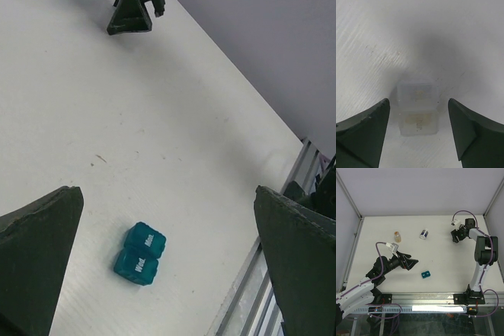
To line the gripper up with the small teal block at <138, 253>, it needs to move 1.1 inches to the left.
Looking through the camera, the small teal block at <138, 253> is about 12.2 inches away.
